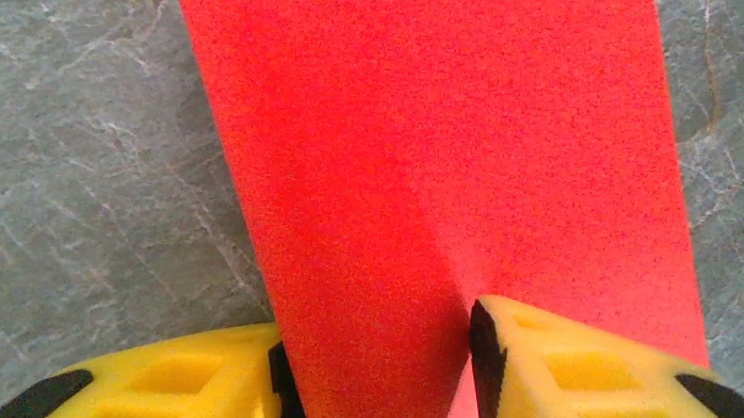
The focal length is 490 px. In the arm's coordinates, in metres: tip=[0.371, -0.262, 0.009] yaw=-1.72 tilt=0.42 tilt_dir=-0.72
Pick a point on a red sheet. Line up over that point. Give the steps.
Red sheet: pixel (424, 26)
Going straight down, the gripper lands at: (374, 322)
Gap right in the image ≈ 0.010 m
Gap up in the image ≈ 0.055 m
Image right, in the arm's axes = (cos(yaw), sin(yaw)) = (cos(-1.72), sin(-1.72)) = (-0.149, -0.989)
Image up, in the arm's axes = (-sin(yaw), cos(yaw)) = (0.989, -0.149)
Move = gap right × image right + gap up × image up = 0.010 × (-0.149, -0.989) + 0.055 × (0.989, -0.149) = (0.053, -0.018) m
New position = tip + move = (0.371, -0.262) + (0.053, -0.018) = (0.424, -0.280) m
Length of the move = √(0.053² + (-0.018)²) = 0.056 m
Lined up to begin with (within 0.02 m)? 0.056 ≥ 0.02, so no
